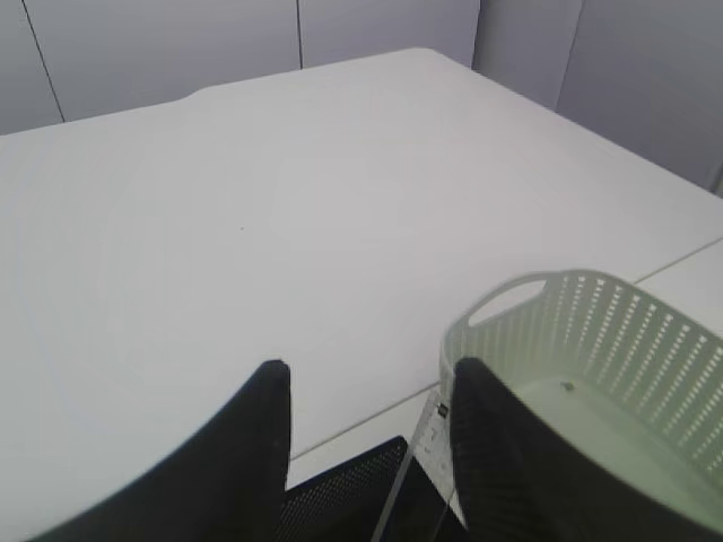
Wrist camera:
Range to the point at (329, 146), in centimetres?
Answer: About 68.4 centimetres
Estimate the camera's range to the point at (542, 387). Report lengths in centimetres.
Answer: About 40.6 centimetres
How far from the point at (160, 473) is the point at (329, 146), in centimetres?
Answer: About 62.9 centimetres
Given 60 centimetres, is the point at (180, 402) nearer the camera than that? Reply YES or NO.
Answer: YES
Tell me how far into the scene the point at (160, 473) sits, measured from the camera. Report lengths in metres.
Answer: About 0.077 metres
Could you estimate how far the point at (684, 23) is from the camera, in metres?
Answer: About 0.819 metres
